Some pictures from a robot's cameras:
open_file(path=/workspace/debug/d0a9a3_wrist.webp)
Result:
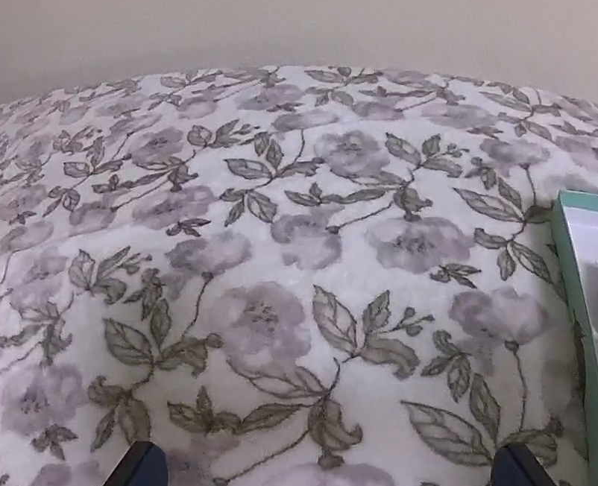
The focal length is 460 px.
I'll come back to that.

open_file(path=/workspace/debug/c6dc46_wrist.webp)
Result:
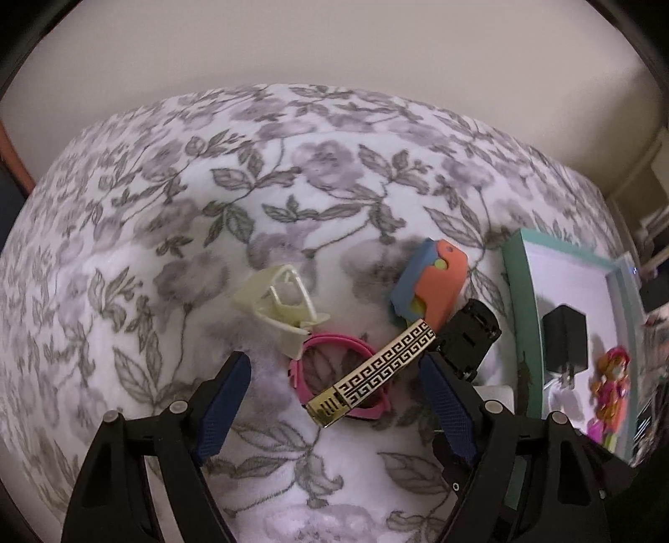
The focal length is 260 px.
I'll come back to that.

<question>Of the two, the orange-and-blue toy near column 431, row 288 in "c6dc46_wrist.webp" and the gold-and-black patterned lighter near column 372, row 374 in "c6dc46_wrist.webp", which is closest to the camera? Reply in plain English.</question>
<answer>The gold-and-black patterned lighter is nearer.</answer>
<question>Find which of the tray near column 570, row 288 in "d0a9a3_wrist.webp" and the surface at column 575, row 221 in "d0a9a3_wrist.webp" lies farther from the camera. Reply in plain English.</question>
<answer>Probably the surface at column 575, row 221 in "d0a9a3_wrist.webp".</answer>
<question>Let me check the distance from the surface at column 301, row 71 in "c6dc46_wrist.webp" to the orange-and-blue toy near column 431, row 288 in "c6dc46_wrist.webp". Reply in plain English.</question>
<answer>37.5 cm or so.</answer>
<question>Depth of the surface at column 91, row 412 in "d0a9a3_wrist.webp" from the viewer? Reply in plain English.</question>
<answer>Roughly 25.8 cm from the viewpoint.</answer>
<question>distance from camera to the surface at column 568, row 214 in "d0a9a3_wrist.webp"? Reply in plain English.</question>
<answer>Roughly 32.1 cm from the viewpoint.</answer>
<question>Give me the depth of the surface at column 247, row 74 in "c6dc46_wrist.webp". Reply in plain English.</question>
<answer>The camera is 29.7 cm from the surface at column 247, row 74 in "c6dc46_wrist.webp".</answer>
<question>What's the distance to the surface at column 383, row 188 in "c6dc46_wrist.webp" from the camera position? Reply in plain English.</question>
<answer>Around 21.8 cm.</answer>
